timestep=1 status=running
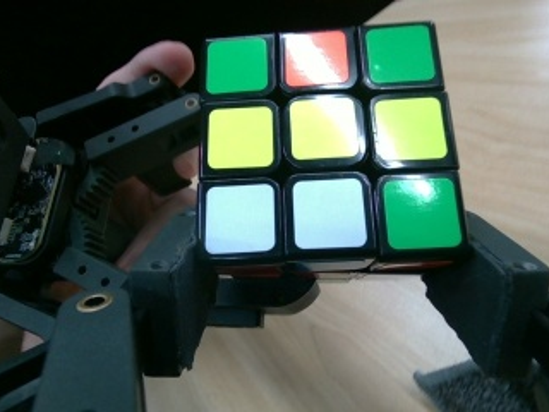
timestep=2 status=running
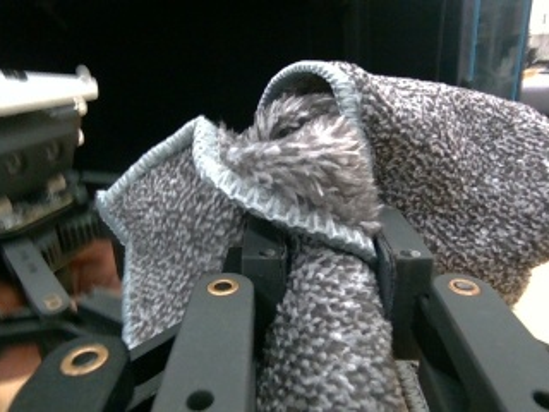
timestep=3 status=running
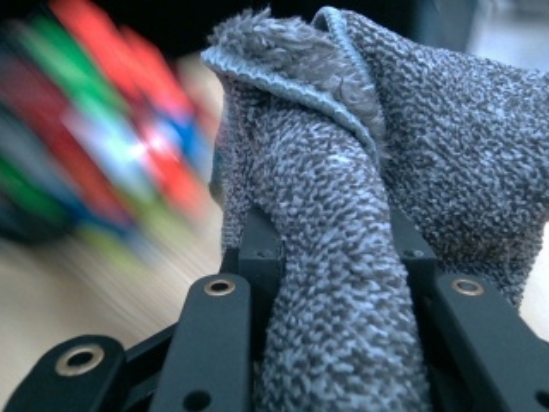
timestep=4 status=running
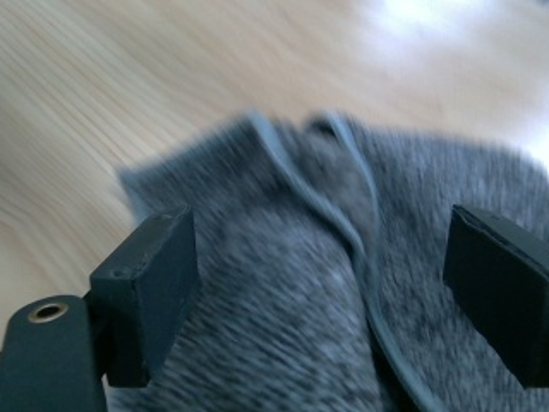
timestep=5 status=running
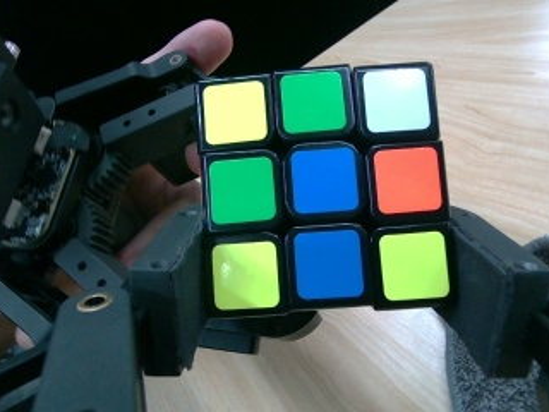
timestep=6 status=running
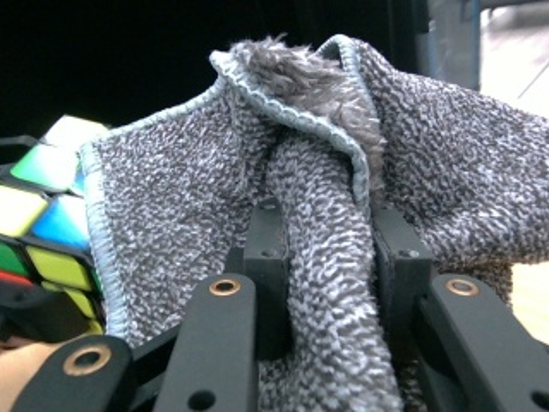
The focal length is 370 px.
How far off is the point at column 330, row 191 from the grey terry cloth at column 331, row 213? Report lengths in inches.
0.2 inches
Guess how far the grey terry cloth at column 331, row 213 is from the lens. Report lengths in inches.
3.2 inches
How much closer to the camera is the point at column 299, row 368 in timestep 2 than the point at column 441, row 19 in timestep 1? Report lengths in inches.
15.3 inches
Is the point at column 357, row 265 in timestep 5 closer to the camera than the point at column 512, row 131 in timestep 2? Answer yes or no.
yes
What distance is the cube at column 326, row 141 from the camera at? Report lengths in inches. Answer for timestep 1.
3.3 inches
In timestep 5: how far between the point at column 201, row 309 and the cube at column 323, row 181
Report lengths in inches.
1.6 inches
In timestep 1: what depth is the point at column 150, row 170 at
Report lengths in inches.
6.6 inches
